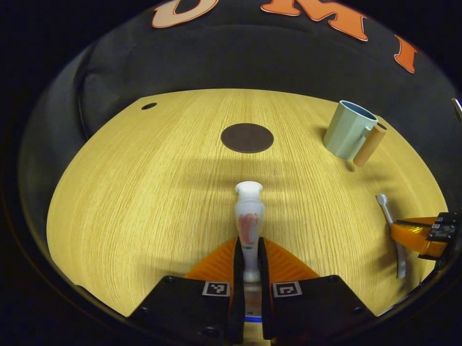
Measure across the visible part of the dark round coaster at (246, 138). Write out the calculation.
Actual size: about 10.7 cm
Edge pixels: (220, 138), (273, 138)
Size in pixels = 273 - 220 = 53 px
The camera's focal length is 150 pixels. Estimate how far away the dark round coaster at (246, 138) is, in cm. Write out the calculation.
Depth = focal length * actual size / size in pixels = 150 * 10.7 / 53 = 30.3 cm
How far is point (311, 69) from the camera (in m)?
0.411
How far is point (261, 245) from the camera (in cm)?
12.6
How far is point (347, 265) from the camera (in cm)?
14.5
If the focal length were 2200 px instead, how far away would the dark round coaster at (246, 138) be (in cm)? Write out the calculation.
Depth = focal length * actual size / size in pixels = 2200 * 10.7 / 53 = 444.2 cm
